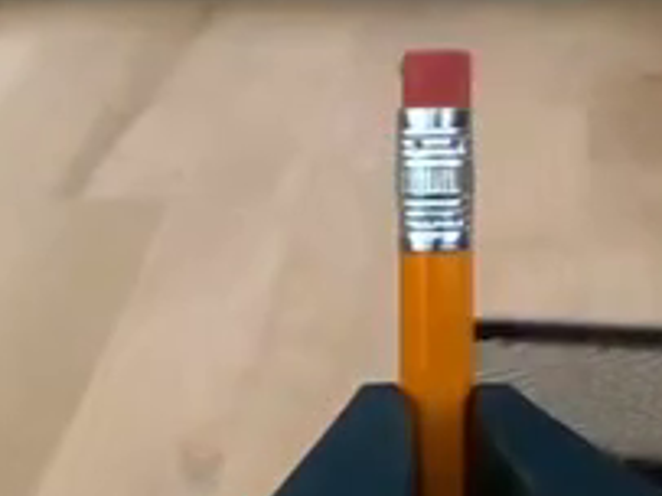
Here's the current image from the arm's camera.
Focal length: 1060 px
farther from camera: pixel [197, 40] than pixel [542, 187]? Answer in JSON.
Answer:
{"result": true}
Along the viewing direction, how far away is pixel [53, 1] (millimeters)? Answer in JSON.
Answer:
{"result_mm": 486}
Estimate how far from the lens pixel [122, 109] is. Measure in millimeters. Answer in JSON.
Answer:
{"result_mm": 410}
